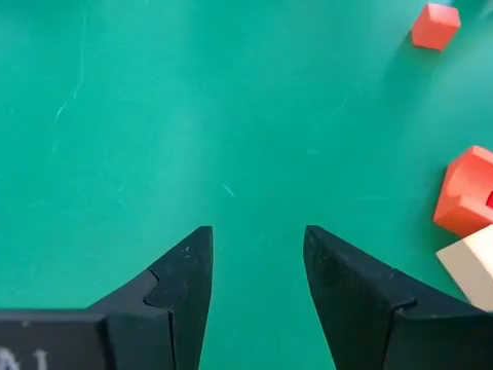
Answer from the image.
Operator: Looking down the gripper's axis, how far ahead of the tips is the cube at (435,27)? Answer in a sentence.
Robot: It's 10.4 inches.
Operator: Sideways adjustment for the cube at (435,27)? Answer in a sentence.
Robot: It's 7.7 inches to the right.
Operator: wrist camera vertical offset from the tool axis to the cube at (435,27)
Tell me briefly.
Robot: Looks like 3.7 inches up.
